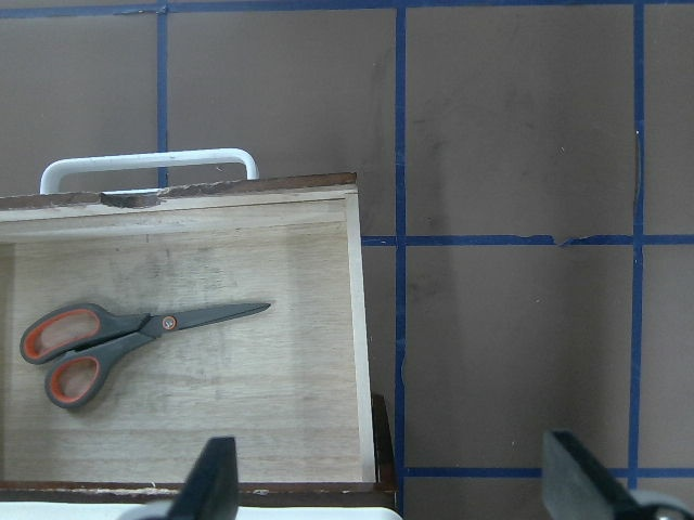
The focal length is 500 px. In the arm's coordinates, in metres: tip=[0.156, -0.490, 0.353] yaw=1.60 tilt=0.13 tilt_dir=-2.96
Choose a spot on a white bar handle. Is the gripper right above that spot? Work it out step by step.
White bar handle: pixel (61, 168)
Spot straight below the gripper: (372, 328)
Offset right in the picture ≈ -0.234 m
Offset up in the picture ≈ 0.140 m
Picture right, in the arm's axes = (cos(yaw), sin(yaw)) = (cos(1.60), sin(1.60)) = (-0.029, 1.000)
Picture up, in the arm's axes = (-sin(yaw), cos(yaw)) = (-1.000, -0.029)
Move = offset right * picture right + offset up * picture up = -0.234 * (-0.029, 1.000) + 0.140 * (-1.000, -0.029) = (-0.133, -0.238) m
Target = tip + move = (0.156, -0.490) + (-0.133, -0.238) = (0.023, -0.728) m
Length of the move = sqrt((-0.133)^2 + (-0.238)^2) = 0.273 m
Lined up (within 0.02 m)? 0.273 >= 0.02, so no
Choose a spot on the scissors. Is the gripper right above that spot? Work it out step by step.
Scissors: pixel (88, 338)
Spot straight below the gripper: (372, 328)
Offset right in the picture ≈ -0.222 m
Offset up in the picture ≈ 0.009 m
Picture right, in the arm's axes = (cos(yaw), sin(yaw)) = (cos(1.60), sin(1.60)) = (-0.029, 1.000)
Picture up, in the arm's axes = (-sin(yaw), cos(yaw)) = (-1.000, -0.029)
Move = offset right * picture right + offset up * picture up = -0.222 * (-0.029, 1.000) + 0.009 * (-1.000, -0.029) = (-0.003, -0.222) m
Target = tip + move = (0.156, -0.490) + (-0.003, -0.222) = (0.153, -0.712) m
Length of the move = sqrt((-0.003)^2 + (-0.222)^2) = 0.222 m
Lined up (within 0.02 m)? 0.222 >= 0.02, so no
